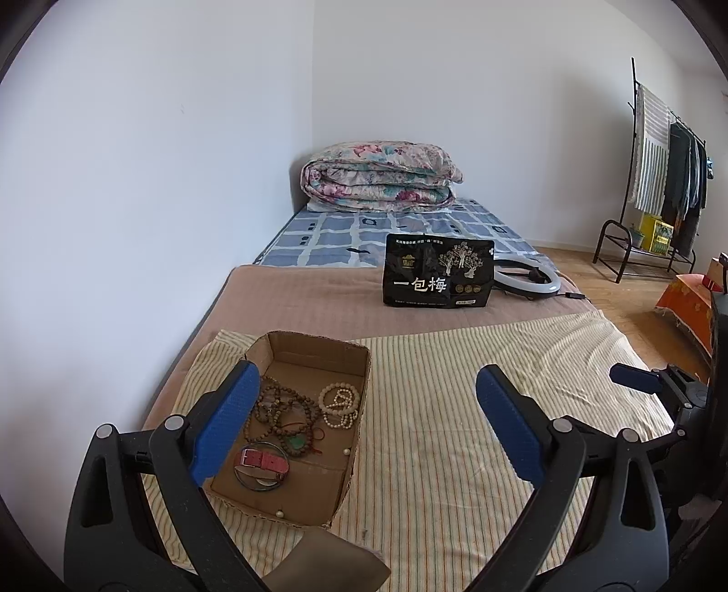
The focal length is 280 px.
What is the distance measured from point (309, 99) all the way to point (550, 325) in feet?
5.189

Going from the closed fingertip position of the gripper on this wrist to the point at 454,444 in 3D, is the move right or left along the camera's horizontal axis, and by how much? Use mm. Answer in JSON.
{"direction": "right", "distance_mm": 117}

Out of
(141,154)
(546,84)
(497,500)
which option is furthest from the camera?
(546,84)

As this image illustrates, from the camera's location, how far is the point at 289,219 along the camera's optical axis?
1.206 meters

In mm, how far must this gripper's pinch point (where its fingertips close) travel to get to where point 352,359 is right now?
282

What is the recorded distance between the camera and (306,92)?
1.255 meters

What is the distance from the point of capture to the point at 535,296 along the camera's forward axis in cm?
60.8

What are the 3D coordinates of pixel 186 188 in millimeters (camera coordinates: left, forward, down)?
(354, 450, -195)

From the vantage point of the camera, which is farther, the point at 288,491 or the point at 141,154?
the point at 141,154

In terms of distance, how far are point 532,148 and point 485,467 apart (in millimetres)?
1942

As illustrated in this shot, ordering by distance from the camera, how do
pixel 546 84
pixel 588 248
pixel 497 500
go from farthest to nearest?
pixel 588 248 > pixel 546 84 > pixel 497 500

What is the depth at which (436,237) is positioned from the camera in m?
0.550

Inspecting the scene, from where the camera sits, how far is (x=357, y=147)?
3.791ft

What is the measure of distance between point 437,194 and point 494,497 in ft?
4.077

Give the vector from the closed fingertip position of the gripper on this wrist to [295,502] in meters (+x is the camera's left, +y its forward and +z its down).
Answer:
(0.079, 0.111, 0.207)

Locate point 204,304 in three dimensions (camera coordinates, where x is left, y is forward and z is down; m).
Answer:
(0.357, 0.550, 0.038)

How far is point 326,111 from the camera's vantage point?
1432 millimetres

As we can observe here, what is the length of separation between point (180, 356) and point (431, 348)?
0.475m

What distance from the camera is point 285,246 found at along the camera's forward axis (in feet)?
3.025

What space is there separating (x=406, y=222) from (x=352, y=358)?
2.791 feet

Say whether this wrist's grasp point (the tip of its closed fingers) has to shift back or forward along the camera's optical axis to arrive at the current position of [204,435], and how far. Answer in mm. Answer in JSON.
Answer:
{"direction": "back", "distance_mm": 64}

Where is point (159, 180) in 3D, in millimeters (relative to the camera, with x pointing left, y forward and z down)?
(354, 359, -184)

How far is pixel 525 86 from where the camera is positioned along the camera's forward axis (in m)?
1.268

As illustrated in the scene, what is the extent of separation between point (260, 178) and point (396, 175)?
0.632 meters

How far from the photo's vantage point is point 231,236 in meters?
0.669

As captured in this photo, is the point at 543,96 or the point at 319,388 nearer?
the point at 319,388

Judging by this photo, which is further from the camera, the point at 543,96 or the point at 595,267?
the point at 595,267
